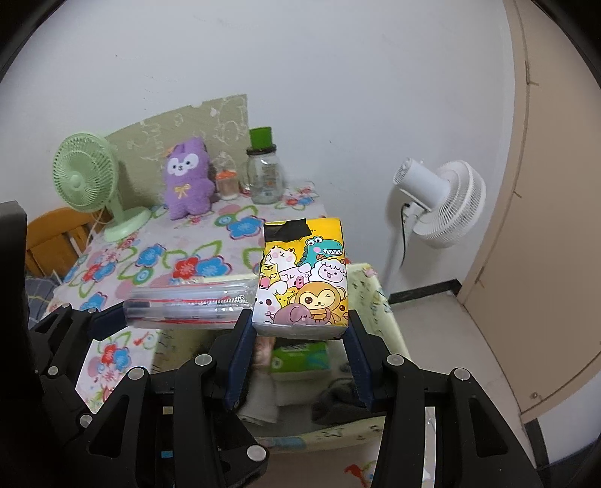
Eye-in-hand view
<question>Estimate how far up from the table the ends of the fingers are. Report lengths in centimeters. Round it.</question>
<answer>14</answer>
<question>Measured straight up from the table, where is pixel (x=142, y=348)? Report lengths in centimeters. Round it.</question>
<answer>0</answer>
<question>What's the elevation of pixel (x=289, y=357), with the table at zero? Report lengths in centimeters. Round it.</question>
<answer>6</answer>
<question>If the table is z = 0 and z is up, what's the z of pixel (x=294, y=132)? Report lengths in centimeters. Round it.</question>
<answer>15</answer>
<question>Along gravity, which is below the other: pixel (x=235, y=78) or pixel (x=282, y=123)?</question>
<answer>pixel (x=282, y=123)</answer>
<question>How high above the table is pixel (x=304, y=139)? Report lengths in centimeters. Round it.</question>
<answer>13</answer>
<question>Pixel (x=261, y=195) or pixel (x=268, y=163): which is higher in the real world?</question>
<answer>pixel (x=268, y=163)</answer>
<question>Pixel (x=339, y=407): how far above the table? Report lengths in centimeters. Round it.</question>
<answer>7</answer>
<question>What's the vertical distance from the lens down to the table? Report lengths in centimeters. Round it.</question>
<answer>24</answer>
